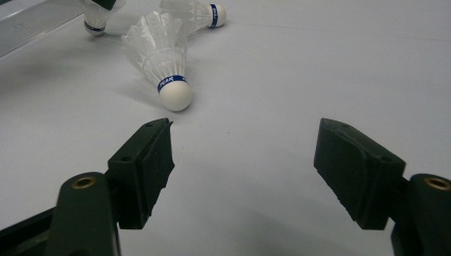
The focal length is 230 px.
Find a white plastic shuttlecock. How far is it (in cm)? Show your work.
Location: (154, 41)
Edge pixels: (130, 61), (185, 61)
Size in pixels = 185 − 130 = 55 px
Physical size ≈ 4.8 cm
Distance from the camera = focal length × physical size / size in pixels = 230 × 4.8 / 55 = 20.1 cm
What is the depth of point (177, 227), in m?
0.128
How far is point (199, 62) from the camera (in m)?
0.243
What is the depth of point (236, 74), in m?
0.222
